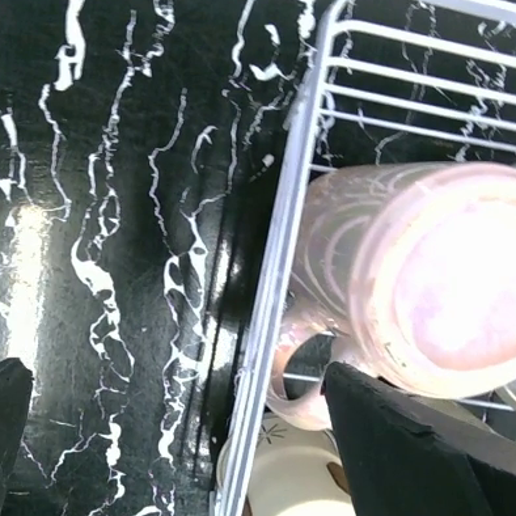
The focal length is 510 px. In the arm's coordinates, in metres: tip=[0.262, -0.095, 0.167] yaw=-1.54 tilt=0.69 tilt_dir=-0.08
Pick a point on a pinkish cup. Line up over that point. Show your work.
Pinkish cup: pixel (447, 278)
Spot straight below the gripper: (157, 285)
Offset right in the picture ≈ 0.093 m
Offset up in the picture ≈ 0.024 m
Picture right, in the arm's axes = (cos(yaw), sin(yaw)) = (cos(-1.54), sin(-1.54)) = (0.031, -1.000)
Picture up, in the arm's axes = (-sin(yaw), cos(yaw)) = (1.000, 0.031)
Move = offset right · picture right + offset up · picture up = 0.093 · (0.031, -1.000) + 0.024 · (1.000, 0.031) = (0.027, -0.092) m
Goal = tip + move = (0.262, -0.095) + (0.027, -0.092) = (0.289, -0.187) m
Length of the move = √(0.027² + (-0.092)²) = 0.096 m
Lined up to begin with (within 0.02 m)? 0.096 ≥ 0.02, so no
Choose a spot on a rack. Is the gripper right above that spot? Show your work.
Rack: pixel (270, 337)
Spot straight below the gripper: (157, 285)
Offset right in the picture ≈ 0.039 m
Offset up in the picture ≈ -0.002 m
Picture right, in the arm's axes = (cos(yaw), sin(yaw)) = (cos(-1.54), sin(-1.54)) = (0.031, -1.000)
Picture up, in the arm's axes = (-sin(yaw), cos(yaw)) = (1.000, 0.031)
Move = offset right · picture right + offset up · picture up = 0.039 · (0.031, -1.000) + (-0.002) · (1.000, 0.031) = (-0.001, -0.039) m
Goal = tip + move = (0.262, -0.095) + (-0.001, -0.039) = (0.261, -0.134) m
Length of the move = √((-0.001)² + (-0.039)²) = 0.039 m
Lined up (within 0.02 m)? 0.039 ≥ 0.02, so no
